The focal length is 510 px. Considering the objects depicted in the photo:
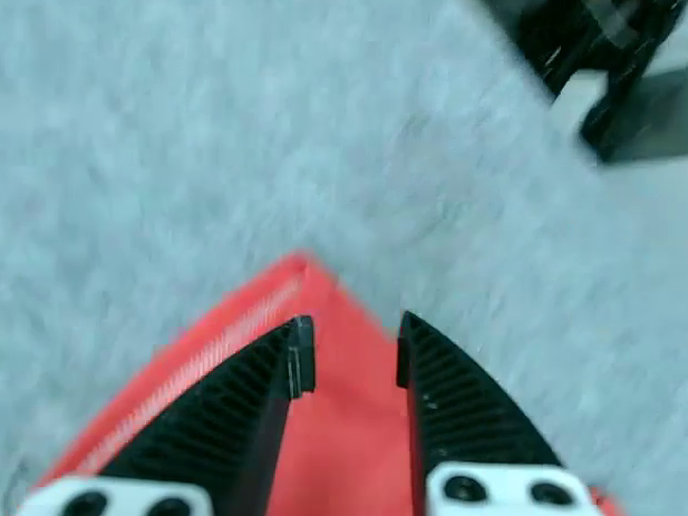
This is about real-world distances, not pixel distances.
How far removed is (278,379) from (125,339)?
9.2cm

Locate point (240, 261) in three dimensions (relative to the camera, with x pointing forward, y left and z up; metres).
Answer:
(0.195, 0.040, -0.001)

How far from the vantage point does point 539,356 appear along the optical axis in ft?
0.843

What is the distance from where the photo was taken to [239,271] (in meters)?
0.194

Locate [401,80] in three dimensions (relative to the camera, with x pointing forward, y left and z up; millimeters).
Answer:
(226, -26, 79)

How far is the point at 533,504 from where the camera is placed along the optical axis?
7.4cm

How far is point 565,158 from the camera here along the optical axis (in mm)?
267

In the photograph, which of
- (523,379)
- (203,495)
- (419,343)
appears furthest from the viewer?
(523,379)

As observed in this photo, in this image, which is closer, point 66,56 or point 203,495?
point 203,495

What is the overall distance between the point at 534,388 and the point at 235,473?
0.687ft

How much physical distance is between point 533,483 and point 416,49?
199 mm

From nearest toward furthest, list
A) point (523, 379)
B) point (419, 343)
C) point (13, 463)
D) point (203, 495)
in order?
point (203, 495), point (419, 343), point (13, 463), point (523, 379)

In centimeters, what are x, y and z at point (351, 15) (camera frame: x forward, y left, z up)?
(21.5, -0.3, 10.4)

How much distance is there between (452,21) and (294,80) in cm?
8.7

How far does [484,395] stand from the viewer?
10.1 cm

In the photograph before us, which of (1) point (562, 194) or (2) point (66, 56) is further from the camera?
(1) point (562, 194)

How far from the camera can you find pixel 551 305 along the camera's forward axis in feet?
0.857

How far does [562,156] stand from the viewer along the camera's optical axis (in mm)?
266

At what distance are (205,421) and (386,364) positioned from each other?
13.5cm

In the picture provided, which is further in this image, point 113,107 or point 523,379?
point 523,379

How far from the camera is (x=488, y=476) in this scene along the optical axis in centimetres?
7.7

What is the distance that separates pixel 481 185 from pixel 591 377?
12.0cm

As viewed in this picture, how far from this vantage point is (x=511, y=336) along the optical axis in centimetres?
25.0
